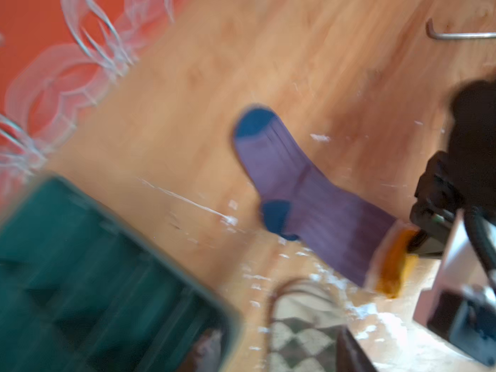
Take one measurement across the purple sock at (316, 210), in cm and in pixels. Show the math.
Actual span ~ 25.0 cm
Edges: (234, 138), (371, 258)
Span in pixels = sqrt((371 - 234)**2 + (258 - 138)**2) = 182 px
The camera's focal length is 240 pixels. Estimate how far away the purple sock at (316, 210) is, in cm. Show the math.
Depth = focal length * actual span / span in pixels = 240 * 25.0 / 182 = 33.0 cm
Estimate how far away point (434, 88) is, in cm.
35.8
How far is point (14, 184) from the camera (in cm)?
40.4
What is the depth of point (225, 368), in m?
0.27
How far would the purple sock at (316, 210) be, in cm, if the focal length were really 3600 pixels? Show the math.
Depth = focal length * actual span / span in pixels = 3600 * 25.0 / 182 = 494.5 cm
